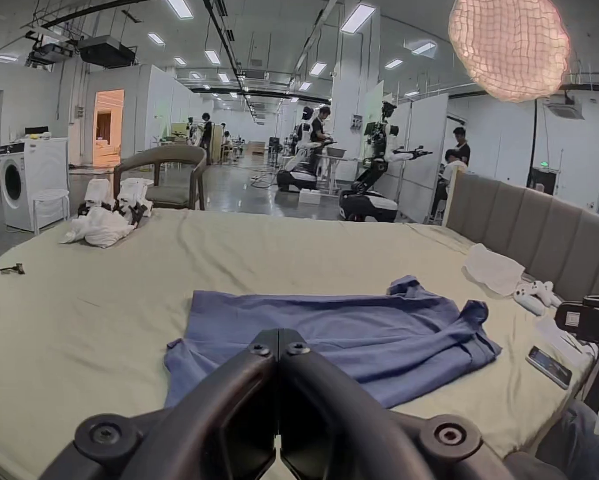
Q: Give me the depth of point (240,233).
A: 89.8 centimetres
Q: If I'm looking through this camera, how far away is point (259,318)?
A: 47.4 centimetres
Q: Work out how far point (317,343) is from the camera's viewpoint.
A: 42.9 centimetres
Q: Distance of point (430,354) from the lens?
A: 40.1 centimetres
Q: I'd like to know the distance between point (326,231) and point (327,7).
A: 584.4 centimetres
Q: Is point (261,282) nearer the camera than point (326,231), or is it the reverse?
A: point (261,282)
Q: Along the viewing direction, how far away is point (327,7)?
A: 391.2 centimetres
